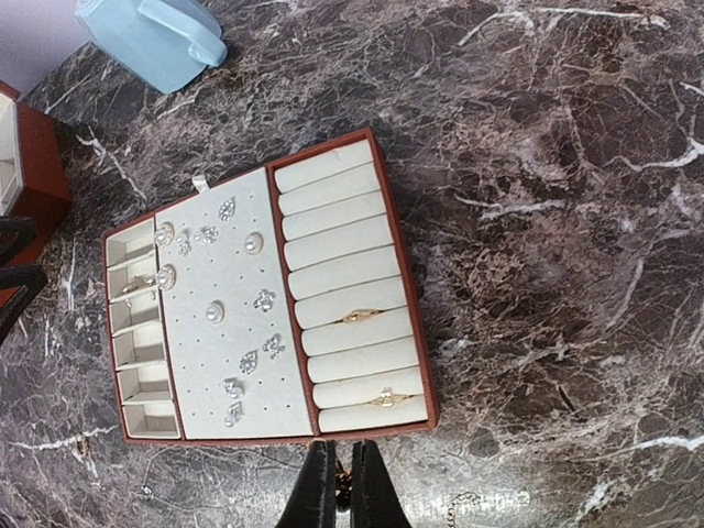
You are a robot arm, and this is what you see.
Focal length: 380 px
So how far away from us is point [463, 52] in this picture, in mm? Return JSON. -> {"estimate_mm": 205}
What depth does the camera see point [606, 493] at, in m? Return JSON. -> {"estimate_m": 0.14}
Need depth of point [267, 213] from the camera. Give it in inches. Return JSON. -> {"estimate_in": 8}
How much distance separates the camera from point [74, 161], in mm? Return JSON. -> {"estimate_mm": 319}
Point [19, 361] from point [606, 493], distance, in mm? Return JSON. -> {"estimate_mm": 548}
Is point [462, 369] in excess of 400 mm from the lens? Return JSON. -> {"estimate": false}
